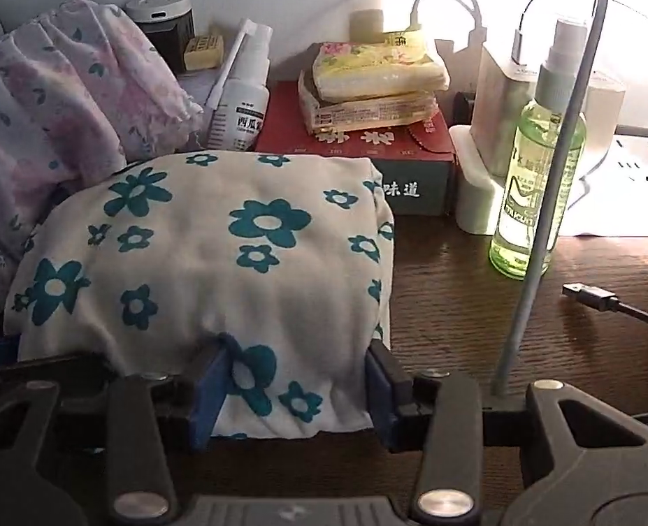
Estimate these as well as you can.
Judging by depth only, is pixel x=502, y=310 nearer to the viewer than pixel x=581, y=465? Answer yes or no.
No.
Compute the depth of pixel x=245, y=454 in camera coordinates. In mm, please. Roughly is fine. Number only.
177
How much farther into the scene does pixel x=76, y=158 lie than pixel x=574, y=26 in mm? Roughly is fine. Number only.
37
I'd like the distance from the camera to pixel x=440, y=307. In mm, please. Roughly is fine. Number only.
231
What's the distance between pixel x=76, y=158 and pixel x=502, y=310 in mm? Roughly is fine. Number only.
210
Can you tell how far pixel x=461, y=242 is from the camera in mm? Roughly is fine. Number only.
265
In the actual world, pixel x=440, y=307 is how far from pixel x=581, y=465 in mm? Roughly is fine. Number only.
165
